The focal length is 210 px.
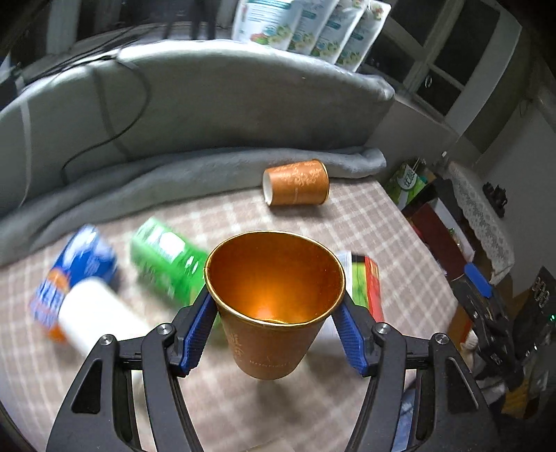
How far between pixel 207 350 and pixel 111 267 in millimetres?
131

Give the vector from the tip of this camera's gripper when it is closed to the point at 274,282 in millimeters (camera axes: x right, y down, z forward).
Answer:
(0, -1, 9)

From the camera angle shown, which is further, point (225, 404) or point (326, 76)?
point (326, 76)

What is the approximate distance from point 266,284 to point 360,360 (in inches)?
3.35

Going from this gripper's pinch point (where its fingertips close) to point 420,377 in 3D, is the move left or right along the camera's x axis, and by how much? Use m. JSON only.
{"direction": "right", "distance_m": 0.061}

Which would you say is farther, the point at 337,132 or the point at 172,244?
the point at 337,132

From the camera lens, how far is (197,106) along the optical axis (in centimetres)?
21.7

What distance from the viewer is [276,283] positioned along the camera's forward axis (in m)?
0.140

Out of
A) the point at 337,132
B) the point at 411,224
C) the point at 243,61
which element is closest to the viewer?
the point at 243,61

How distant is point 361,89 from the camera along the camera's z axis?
0.293 metres

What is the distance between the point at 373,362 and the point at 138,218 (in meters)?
0.291

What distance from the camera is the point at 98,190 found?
20.4cm

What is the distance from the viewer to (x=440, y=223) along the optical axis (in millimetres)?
589

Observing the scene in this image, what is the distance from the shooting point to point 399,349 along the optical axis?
60 mm

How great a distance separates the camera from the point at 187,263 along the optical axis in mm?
178

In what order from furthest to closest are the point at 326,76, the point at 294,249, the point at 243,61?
the point at 326,76, the point at 243,61, the point at 294,249

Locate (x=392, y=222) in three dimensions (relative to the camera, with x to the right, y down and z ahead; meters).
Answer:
(0.238, -0.019, 0.385)

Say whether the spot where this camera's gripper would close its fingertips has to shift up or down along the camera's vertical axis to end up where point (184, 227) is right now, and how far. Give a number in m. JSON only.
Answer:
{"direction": "up", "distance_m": 0.039}

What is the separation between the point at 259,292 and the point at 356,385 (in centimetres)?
19.4

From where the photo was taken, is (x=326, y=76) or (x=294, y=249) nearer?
(x=294, y=249)

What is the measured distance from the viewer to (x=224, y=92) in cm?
21.8

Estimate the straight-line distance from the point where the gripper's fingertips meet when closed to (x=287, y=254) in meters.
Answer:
0.022

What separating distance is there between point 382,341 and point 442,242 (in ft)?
2.552

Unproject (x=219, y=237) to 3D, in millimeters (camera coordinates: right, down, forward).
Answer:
(-69, 8, 268)

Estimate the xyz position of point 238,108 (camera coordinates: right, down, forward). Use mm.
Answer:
(-46, -163, 248)

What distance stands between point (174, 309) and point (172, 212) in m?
0.129

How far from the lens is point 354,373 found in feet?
0.679
